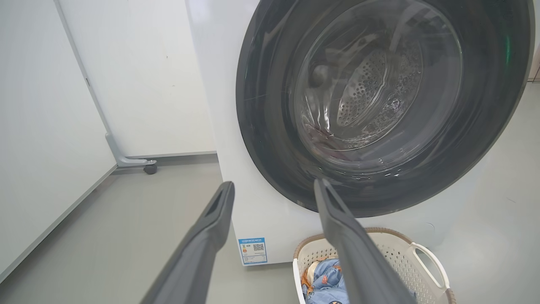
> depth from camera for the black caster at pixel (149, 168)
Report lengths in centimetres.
111 centimetres
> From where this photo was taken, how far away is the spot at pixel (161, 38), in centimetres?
85 centimetres
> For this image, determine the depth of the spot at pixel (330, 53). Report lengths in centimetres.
36 centimetres
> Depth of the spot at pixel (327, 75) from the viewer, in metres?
0.38 metres
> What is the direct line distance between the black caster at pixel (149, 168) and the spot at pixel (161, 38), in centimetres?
64 centimetres
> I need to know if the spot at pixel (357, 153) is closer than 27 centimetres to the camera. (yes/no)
no
